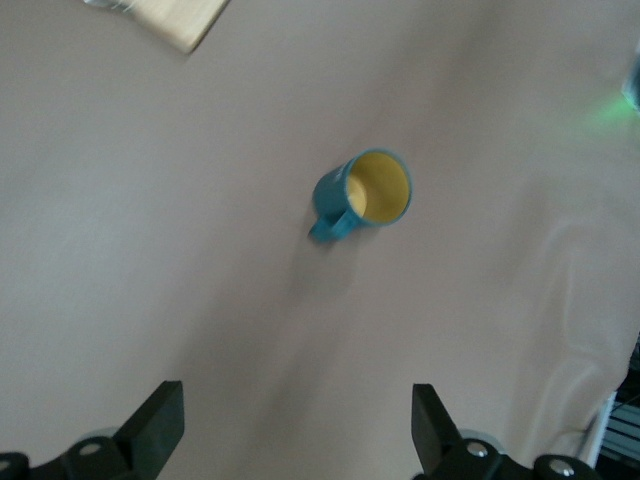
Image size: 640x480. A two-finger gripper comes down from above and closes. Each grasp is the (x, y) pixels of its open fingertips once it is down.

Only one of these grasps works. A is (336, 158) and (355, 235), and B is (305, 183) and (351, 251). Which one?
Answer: A

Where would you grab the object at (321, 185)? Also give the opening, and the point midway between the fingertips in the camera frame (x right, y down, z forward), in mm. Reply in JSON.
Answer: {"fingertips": [[337, 163], [378, 232]], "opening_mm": 90, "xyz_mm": [39, -51, 431]}

